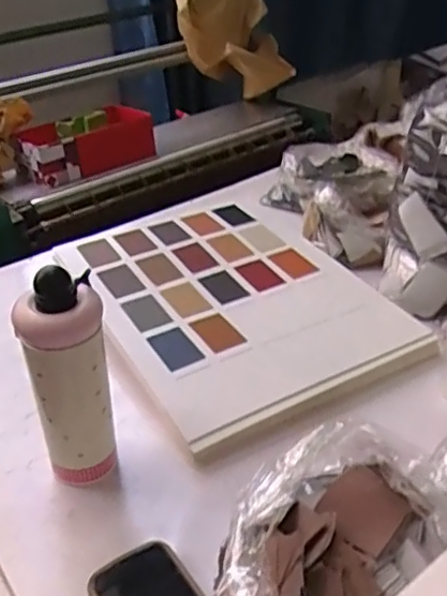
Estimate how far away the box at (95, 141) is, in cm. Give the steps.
Edges: (21, 162), (152, 124)
Physical span: about 29.8 cm
Span in pixels = sqrt((152 - 21)^2 + (162 - 124)^2) = 136 px
Focal length: about 630 px
Depth = focal length * physical span / span in pixels = 630 * 29.8 / 136 = 138.0 cm
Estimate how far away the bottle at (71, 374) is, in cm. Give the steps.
Edges: (51, 264), (73, 485)
Physical span: about 21.9 cm
Span in pixels = sqrt((73 - 51)^2 + (485 - 264)^2) = 222 px
Depth = focal length * physical span / span in pixels = 630 * 21.9 / 222 = 62.1 cm
